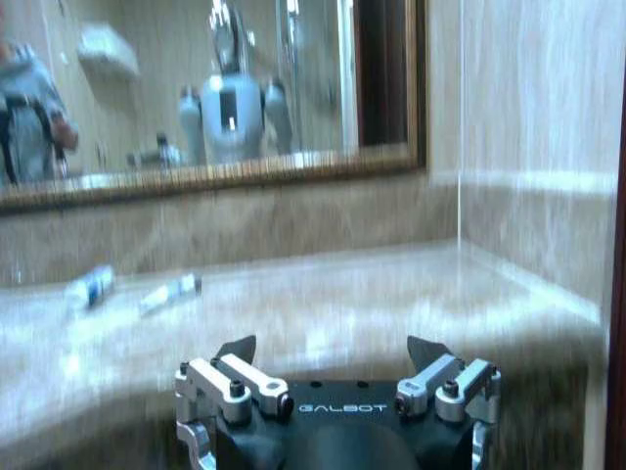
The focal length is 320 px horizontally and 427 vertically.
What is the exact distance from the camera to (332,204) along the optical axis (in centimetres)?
72.4

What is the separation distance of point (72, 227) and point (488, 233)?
2.941ft

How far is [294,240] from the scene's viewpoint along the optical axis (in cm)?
72.7

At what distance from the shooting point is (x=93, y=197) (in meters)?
0.695

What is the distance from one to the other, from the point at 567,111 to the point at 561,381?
0.282 m

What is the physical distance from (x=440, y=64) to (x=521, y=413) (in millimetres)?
559

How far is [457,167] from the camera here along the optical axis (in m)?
0.732

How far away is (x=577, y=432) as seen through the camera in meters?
0.402

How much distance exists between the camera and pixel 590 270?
1.366ft

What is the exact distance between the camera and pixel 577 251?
1.424 ft

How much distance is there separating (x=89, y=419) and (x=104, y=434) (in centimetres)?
2.0

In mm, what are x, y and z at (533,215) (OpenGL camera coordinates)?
(357, 31, -513)

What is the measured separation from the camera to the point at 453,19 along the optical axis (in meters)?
0.699

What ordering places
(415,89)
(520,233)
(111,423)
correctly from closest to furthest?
(111,423), (520,233), (415,89)

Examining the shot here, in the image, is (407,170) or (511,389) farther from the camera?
(407,170)

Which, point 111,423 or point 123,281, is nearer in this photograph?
point 111,423

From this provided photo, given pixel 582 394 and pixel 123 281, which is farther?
pixel 123 281

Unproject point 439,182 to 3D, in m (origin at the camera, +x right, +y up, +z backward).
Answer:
(0.287, 0.101, -0.727)

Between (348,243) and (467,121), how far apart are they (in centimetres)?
33.2

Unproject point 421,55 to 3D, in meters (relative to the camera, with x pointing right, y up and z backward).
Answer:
(0.230, 0.302, -0.685)

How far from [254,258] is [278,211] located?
97 mm

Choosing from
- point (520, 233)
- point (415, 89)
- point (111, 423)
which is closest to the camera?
point (111, 423)

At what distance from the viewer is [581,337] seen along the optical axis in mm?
381
